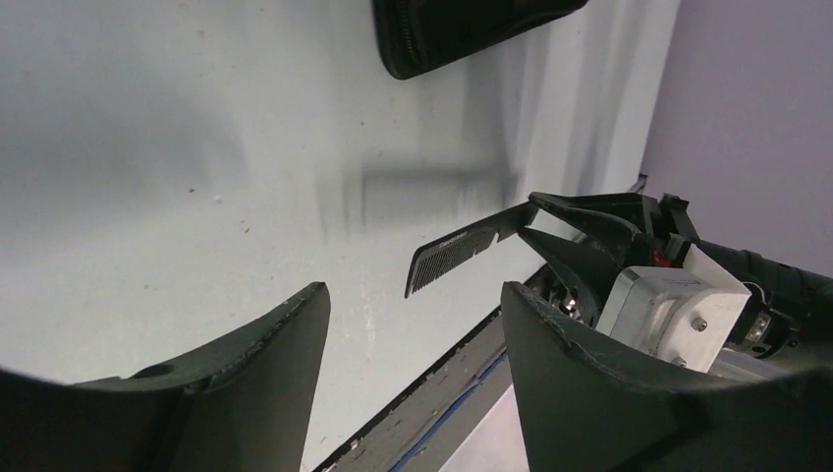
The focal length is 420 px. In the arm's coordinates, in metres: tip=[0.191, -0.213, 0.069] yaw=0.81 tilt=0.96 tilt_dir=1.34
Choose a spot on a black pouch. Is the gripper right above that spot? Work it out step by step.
Black pouch: at (432, 31)
Going straight down, the gripper lands at: (301, 240)
Error right in the image ≈ 0.078 m
Error up in the image ≈ 0.083 m
Image right, in the arm's axes = (cos(yaw), sin(yaw)) = (cos(0.81), sin(0.81)) = (0.689, 0.724)
Image up, in the arm's axes = (-sin(yaw), cos(yaw)) = (-0.724, 0.689)
Move = error right · image right + error up · image up = 0.078 · (0.689, 0.724) + 0.083 · (-0.724, 0.689) = (-0.006, 0.114) m
Goal = tip + move = (0.191, -0.213) + (-0.006, 0.114) = (0.185, -0.099) m
Length of the move = √((-0.006)² + 0.114²) = 0.114 m
Lined up (within 0.02 m)? 0.114 ≥ 0.02, so no
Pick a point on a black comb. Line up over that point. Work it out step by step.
Black comb: at (458, 246)
Going straight down, the gripper lands at: (301, 240)
Error right in the image ≈ 0.079 m
Error up in the image ≈ -0.025 m
Image right, in the arm's axes = (cos(yaw), sin(yaw)) = (cos(0.81), sin(0.81)) = (0.689, 0.724)
Image up, in the arm's axes = (-sin(yaw), cos(yaw)) = (-0.724, 0.689)
Move = error right · image right + error up · image up = 0.079 · (0.689, 0.724) + (-0.025) · (-0.724, 0.689) = (0.073, 0.040) m
Goal = tip + move = (0.191, -0.213) + (0.073, 0.040) = (0.264, -0.173) m
Length of the move = √(0.073² + 0.040²) = 0.083 m
Lined up before moving (within 0.02 m)? 0.083 ≥ 0.02, so no
